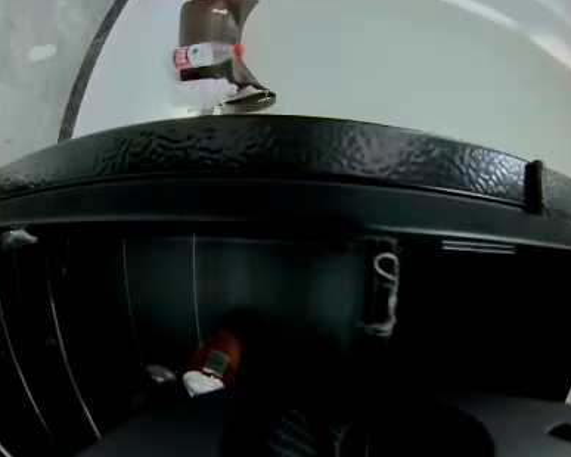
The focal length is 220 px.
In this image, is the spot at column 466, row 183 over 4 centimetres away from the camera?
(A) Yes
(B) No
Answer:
(A)
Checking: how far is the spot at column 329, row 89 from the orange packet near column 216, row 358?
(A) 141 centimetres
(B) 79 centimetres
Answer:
(B)
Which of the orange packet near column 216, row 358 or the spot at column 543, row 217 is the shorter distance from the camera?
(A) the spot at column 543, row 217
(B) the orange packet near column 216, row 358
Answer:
(A)
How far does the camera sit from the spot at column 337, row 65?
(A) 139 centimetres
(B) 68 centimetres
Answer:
(B)
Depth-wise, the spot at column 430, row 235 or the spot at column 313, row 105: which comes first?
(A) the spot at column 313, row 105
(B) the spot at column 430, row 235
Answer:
(B)
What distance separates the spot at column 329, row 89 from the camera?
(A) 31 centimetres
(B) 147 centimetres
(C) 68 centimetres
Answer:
(C)
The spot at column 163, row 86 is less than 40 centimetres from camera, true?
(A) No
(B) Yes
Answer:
(A)
